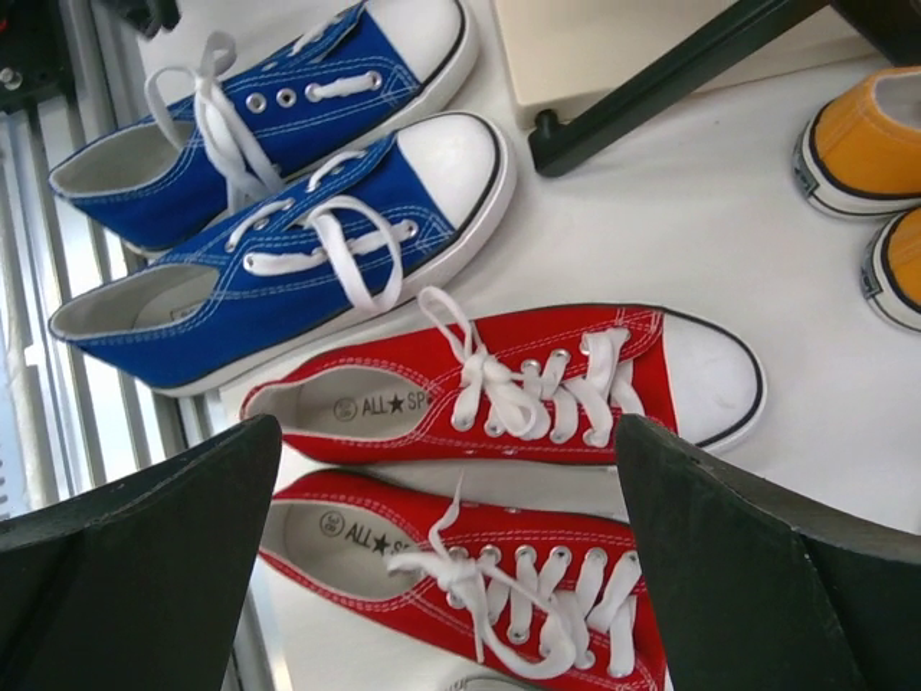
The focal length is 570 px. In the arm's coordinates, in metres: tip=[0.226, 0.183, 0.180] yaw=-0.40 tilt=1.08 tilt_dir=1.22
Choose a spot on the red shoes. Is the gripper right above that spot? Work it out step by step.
Red shoes: at (477, 389)
Going straight down, the gripper lands at: (470, 443)
Gap right in the image ≈ 0.004 m
Gap up in the image ≈ 0.023 m
Image right, in the arm's axes = (cos(yaw), sin(yaw)) = (cos(-0.40), sin(-0.40)) = (0.921, -0.389)
Image up, in the arm's axes = (-sin(yaw), cos(yaw)) = (0.389, 0.921)
Move = gap right × image right + gap up × image up = 0.004 × (0.921, -0.389) + 0.023 × (0.389, 0.921) = (0.013, 0.020) m
Target = tip + move = (0.226, 0.183) + (0.013, 0.020) = (0.239, 0.203) m
Distance to move = √(0.013² + 0.020²) = 0.024 m
Lined up (within 0.02 m)? 0.024 ≥ 0.02, so no
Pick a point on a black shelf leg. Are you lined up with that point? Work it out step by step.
Black shelf leg: at (649, 74)
Going straight down, the gripper lands at: (470, 443)
Gap right in the image ≈ 0.087 m
Gap up in the image ≈ 0.176 m
Image right, in the arm's axes = (cos(yaw), sin(yaw)) = (cos(-0.40), sin(-0.40)) = (0.921, -0.389)
Image up, in the arm's axes = (-sin(yaw), cos(yaw)) = (0.389, 0.921)
Move = gap right × image right + gap up × image up = 0.087 × (0.921, -0.389) + 0.176 × (0.389, 0.921) = (0.149, 0.128) m
Target = tip + move = (0.226, 0.183) + (0.149, 0.128) = (0.375, 0.311) m
Distance to move = √(0.149² + 0.128²) = 0.196 m
Lined up (within 0.02 m)? 0.196 ≥ 0.02, so no
